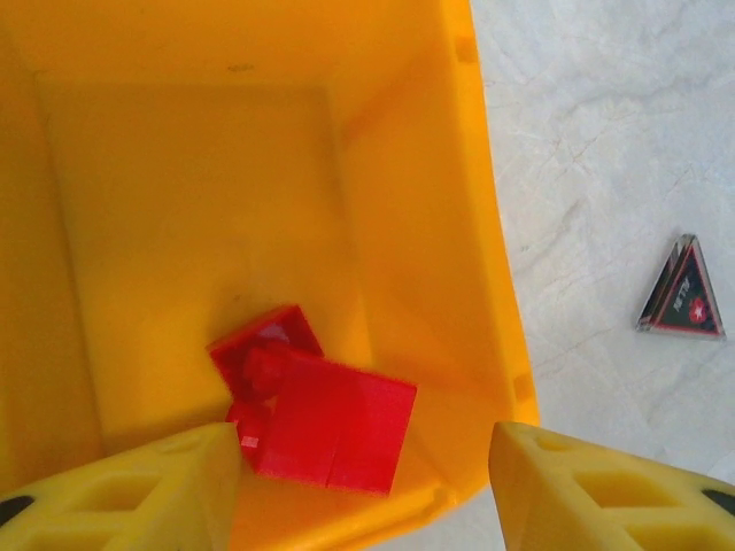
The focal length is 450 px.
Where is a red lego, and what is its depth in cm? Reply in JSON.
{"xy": [319, 421], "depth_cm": 11.8}
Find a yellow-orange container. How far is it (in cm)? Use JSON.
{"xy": [218, 161], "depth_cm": 16.1}
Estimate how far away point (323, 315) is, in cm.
17.4
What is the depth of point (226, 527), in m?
0.085
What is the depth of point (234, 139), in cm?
16.3
